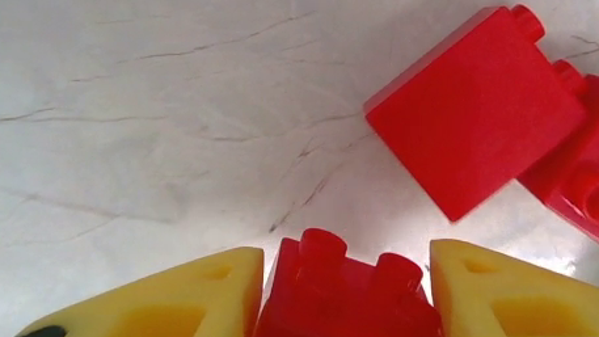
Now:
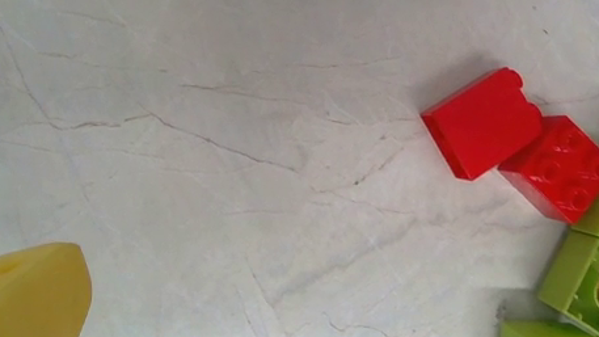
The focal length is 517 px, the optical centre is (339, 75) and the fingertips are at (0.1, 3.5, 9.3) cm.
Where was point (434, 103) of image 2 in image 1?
[383, 87]
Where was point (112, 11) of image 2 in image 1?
out of view
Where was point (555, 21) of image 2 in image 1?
out of view
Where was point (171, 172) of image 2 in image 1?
out of view
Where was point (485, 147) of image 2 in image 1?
[472, 168]
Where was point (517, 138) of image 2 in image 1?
[533, 140]
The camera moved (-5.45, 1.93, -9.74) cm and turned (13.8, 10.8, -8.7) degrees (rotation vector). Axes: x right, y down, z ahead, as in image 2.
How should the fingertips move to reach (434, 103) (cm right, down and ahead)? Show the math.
Match in image 1: (383, 87)
Lens distortion: small
Corrected for the turn = (383, 87) rotated by (-13.8, -10.8, 8.7) degrees = (273, 214)
Shift in x = 273 - 434 = -161 px
Pixels from centre = 273 - 339 = -66 px
Depth = (focal length · move right - pixels from centre · move ahead) / shift = (517 · (-5.45) - (-66) · (-9.74)) / (-161) = (-2817.65 - 642.84) / (-161) = -3460.49 / (-161) = 21.5 cm
Right of the camera = (x - centre x) · depth / focal length = (434 - 339) · 21.5 / 517 = 4.0 cm
Down from the camera = (y - centre y) · depth / focal length = (103 - 75) · 21.5 / 517 = 1.2 cm
From the fingertips = (right, down, depth) - fingertips = (4.0, 1.2, 21.5) - (0.1, 3.5, 9.3) = (3.9, -2.3, 12.2) cm
Between the fingers? no
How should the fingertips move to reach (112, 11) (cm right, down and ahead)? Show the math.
Match in image 1: out of view, so can't triangulate
Depth by eye ≈ 19.9 cm
Right of the camera = (x - centre x) · depth / focal length = (112 - 339) · 19.9 / 517 = -8.7 cm
Down from the camera = (y - centre y) · depth / focal length = (11 - 75) · 19.9 / 517 = -2.5 cm
From the fingertips = (right, down, depth) - fingertips = (-8.7, -2.5, 19.9) - (0.1, 3.5, 9.3) = (-8.8, -6.0, 10.6) cm
Between the fingers? no
